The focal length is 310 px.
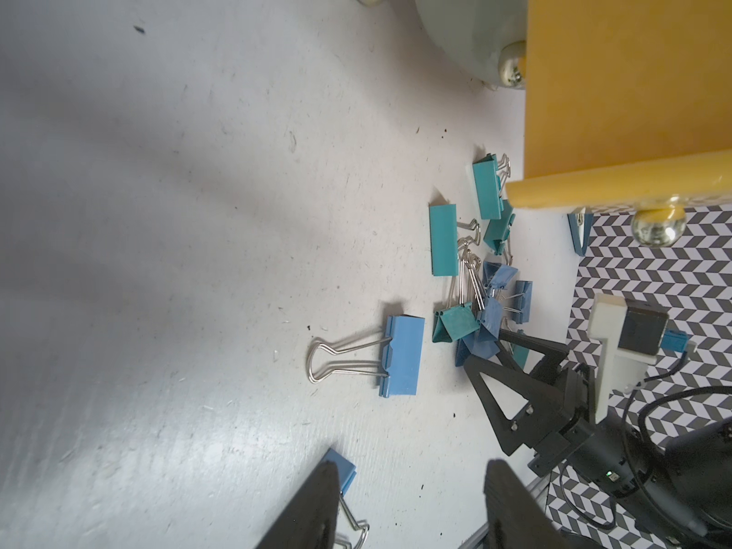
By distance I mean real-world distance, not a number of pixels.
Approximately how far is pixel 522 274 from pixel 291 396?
0.36 meters

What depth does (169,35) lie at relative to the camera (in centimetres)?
11.7

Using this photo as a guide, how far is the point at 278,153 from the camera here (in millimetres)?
148

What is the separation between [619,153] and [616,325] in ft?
0.57

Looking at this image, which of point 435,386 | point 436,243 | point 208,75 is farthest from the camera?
point 435,386

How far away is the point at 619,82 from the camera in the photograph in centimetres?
8.0

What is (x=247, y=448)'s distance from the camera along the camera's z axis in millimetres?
147

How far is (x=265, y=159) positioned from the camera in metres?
0.14

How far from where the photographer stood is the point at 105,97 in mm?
107

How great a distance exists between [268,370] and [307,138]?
0.11 metres

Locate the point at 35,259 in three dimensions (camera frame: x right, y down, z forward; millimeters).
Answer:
(-94, -4, 98)

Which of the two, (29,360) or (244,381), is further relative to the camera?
(244,381)

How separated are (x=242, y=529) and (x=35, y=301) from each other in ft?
0.40

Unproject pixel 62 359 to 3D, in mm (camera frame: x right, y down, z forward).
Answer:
(-93, 25, 103)

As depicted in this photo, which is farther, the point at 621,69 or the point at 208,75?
the point at 208,75

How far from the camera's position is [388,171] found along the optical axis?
20.0cm

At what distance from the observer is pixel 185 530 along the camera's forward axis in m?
0.13
